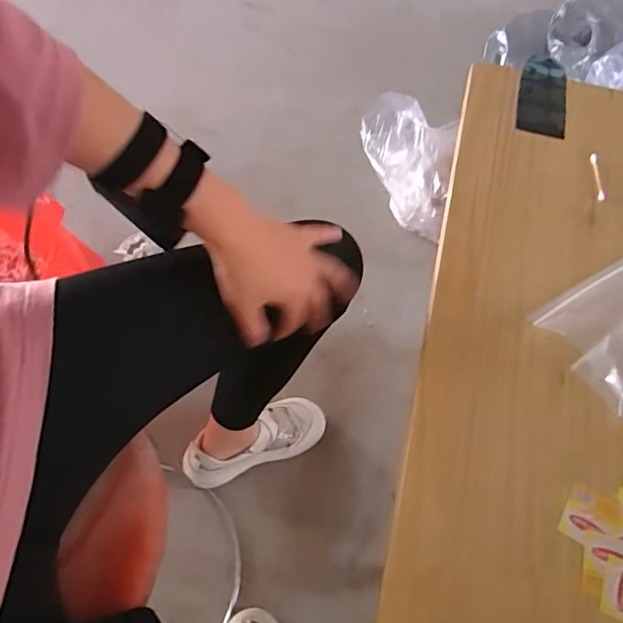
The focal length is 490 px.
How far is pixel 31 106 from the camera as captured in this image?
0.312m

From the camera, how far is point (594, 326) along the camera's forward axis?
0.429 m

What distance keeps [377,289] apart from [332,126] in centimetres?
57.3

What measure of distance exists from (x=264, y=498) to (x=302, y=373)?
0.256 m

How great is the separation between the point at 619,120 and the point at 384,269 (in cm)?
64.0

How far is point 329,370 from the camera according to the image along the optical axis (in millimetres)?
1048

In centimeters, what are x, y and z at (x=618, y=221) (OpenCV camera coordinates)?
(34.0, -9.9, 52.2)

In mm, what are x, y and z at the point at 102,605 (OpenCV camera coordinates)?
(-162, 231, 400)

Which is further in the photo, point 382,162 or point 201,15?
point 201,15

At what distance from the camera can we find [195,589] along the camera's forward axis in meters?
0.839

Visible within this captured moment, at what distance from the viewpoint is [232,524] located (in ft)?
2.937

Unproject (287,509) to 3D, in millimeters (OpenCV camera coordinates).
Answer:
(-40, 364, 909)

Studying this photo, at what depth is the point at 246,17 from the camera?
172.6cm

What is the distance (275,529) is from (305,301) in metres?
0.585

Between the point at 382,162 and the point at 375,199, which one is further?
the point at 375,199

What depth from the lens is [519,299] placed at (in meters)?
0.465

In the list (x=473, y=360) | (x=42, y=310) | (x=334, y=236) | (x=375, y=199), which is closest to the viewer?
(x=42, y=310)

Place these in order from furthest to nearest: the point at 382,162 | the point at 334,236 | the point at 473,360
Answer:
the point at 382,162, the point at 334,236, the point at 473,360

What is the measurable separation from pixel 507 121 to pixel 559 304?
0.274 meters

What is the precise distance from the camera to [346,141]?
139.0 centimetres

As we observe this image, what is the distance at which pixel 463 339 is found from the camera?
18.05 inches

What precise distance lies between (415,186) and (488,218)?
23.42 inches
